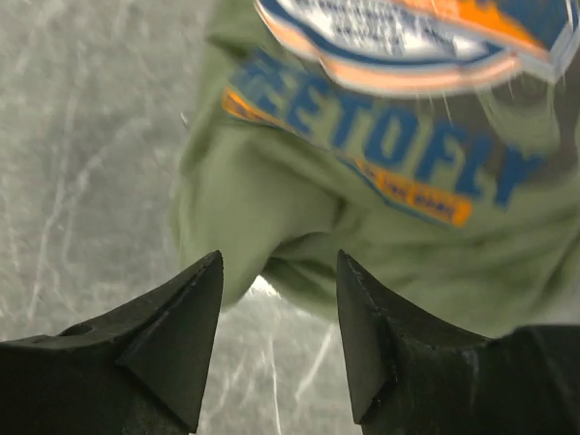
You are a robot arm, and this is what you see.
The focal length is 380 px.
The camera is separated from the point at <119, 184> by 33 cm.
The real-world distance between the point at <21, 200> and the point at <289, 272> is approximately 30 cm.
Measured from the camera, the point at <289, 272> is 25 cm away.
